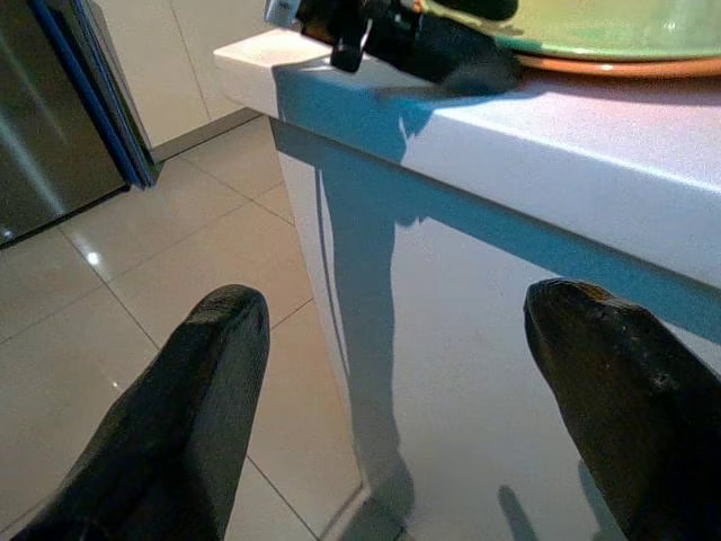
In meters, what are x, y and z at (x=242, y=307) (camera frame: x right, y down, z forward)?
(-0.021, 0.008, 0.087)

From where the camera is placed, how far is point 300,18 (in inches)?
7.52

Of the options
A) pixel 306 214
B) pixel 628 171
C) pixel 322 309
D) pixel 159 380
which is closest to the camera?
pixel 159 380

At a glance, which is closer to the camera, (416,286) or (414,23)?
(414,23)

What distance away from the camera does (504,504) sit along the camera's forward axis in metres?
0.406

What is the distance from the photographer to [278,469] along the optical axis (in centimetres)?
87.7

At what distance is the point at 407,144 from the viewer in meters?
0.235

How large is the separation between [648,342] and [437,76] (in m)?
0.168

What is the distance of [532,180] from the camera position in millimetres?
190

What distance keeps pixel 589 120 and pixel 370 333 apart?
0.288 metres

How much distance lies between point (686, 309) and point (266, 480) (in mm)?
852

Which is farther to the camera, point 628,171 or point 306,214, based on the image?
point 306,214

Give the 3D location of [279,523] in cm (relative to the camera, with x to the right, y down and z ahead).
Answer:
(-13.2, 47.0, 81.5)

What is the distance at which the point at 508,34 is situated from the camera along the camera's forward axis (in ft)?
0.720

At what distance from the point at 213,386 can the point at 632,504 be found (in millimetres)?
66

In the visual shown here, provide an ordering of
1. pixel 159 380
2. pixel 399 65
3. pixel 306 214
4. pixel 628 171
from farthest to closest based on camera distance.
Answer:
pixel 306 214
pixel 399 65
pixel 628 171
pixel 159 380

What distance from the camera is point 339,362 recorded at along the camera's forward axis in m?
0.540

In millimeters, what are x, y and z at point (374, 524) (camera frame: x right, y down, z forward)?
(38, 461, 794)

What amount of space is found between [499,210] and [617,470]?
0.166 meters

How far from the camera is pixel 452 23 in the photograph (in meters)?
0.194

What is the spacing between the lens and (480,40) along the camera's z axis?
0.199m

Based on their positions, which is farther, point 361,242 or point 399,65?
point 361,242

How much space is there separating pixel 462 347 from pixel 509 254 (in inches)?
4.19
